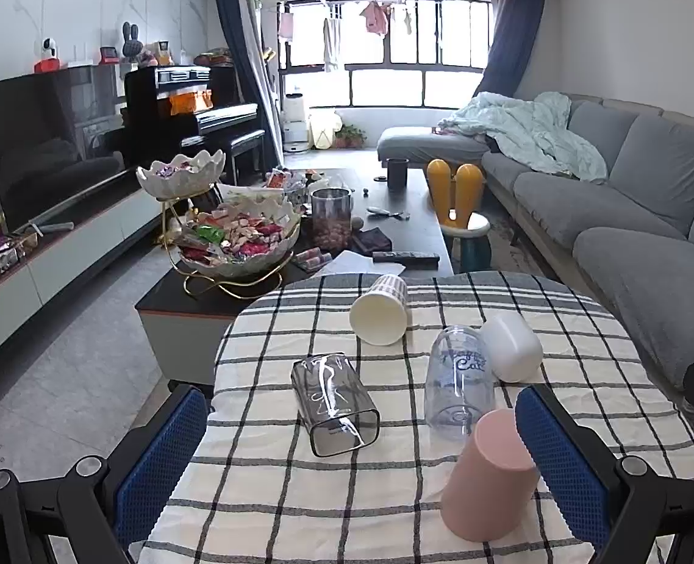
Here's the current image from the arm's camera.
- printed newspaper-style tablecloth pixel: Printed newspaper-style tablecloth not visible.
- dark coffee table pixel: (x=422, y=225)
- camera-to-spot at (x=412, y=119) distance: 4.5 meters.
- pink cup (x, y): (x=489, y=477)
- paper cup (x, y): (x=380, y=308)
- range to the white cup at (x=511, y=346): 0.4 meters.
